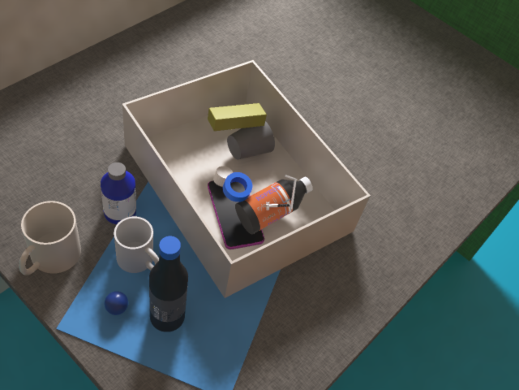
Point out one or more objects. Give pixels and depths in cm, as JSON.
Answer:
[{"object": "mug", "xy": [135, 237], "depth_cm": 112.4}, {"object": "cup", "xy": [251, 141], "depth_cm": 124.0}]

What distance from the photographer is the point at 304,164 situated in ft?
4.19

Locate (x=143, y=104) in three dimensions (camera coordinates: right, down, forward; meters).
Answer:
(-0.228, -0.177, 1.205)

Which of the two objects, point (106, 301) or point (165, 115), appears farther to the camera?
point (165, 115)

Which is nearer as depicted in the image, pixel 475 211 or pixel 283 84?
pixel 475 211

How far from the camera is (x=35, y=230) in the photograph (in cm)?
108.8

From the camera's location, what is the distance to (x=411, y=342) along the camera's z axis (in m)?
1.90

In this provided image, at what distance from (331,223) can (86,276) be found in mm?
447

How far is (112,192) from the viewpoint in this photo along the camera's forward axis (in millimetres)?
1083

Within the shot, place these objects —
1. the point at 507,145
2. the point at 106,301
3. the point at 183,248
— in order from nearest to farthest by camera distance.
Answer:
the point at 106,301 → the point at 183,248 → the point at 507,145

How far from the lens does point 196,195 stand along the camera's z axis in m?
1.22

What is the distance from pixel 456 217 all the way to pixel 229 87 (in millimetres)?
551

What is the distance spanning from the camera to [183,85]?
123.2cm

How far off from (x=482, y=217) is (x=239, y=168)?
518mm

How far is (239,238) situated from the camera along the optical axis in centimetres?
116.2

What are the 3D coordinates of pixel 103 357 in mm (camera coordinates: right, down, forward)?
(-255, 264, 1007)

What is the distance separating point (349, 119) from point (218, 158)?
0.34 metres

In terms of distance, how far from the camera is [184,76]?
142.0 centimetres
